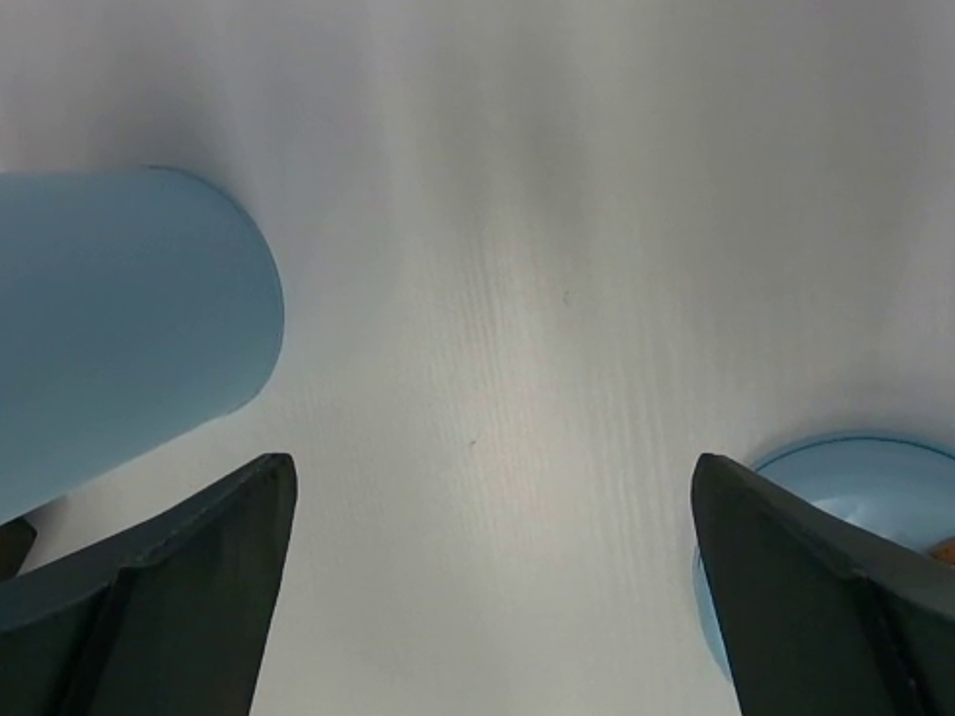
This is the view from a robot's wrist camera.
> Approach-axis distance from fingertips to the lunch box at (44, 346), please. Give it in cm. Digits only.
5.4
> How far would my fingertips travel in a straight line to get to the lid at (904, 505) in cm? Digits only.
14.5
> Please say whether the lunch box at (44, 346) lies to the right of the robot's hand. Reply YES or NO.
NO
